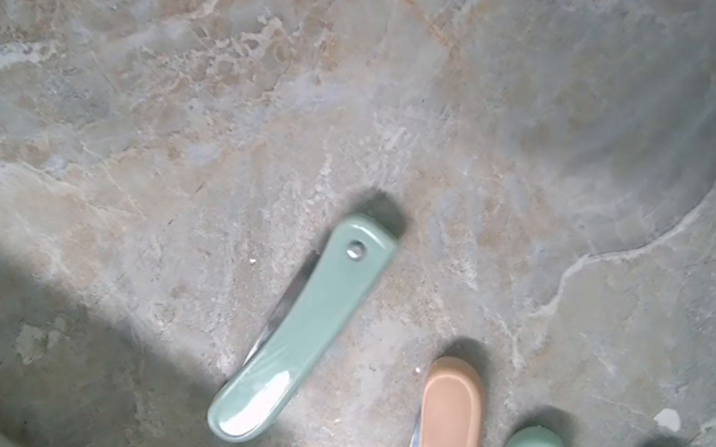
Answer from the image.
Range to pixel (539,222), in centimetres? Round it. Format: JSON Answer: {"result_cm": 17}
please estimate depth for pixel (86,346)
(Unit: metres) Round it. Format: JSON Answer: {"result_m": 0.20}
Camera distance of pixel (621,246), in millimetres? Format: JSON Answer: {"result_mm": 168}
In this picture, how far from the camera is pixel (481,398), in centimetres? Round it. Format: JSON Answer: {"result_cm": 18}
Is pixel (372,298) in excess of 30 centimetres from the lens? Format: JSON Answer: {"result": false}
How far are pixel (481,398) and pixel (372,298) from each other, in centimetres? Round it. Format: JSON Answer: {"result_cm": 5}
